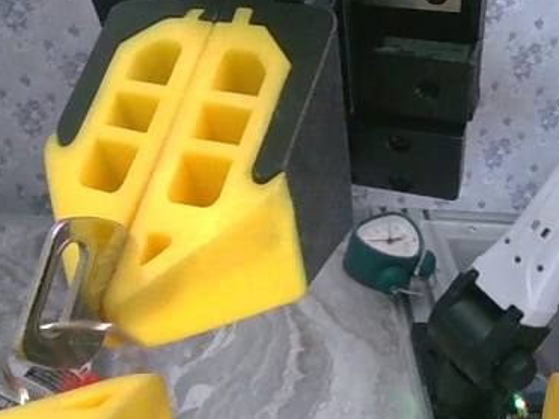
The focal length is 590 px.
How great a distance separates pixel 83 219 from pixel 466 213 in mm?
754

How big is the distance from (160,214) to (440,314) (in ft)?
1.34

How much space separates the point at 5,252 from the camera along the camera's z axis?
0.68 metres

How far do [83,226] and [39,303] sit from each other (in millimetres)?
15

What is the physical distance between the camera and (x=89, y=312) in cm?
10.2

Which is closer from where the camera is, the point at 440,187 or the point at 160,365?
the point at 440,187

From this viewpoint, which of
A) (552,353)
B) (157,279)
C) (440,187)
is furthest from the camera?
(552,353)

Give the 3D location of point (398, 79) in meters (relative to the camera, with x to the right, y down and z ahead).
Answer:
(0.030, -0.033, 0.146)

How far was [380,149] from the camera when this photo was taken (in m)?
0.16

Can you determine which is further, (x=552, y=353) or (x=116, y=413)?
(x=552, y=353)

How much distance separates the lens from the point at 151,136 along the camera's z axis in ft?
0.38

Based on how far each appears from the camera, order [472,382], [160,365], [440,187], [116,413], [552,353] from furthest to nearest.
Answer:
[552,353] → [160,365] → [472,382] → [440,187] → [116,413]

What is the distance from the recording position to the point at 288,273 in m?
0.12

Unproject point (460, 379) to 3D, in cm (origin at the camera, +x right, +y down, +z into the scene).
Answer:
(15.3, 14.4, 49.1)

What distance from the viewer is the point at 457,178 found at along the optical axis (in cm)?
15.6

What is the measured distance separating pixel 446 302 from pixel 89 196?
411 millimetres

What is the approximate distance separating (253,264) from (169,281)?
0.02 metres

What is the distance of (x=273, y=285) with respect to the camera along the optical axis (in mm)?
119

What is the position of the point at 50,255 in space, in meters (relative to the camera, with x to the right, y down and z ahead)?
(-0.035, 0.007, 0.097)

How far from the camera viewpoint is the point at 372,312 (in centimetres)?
64.1

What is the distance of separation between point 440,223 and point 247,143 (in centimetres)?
70.7

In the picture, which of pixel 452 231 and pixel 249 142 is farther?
pixel 452 231

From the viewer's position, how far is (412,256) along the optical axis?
2.117 feet
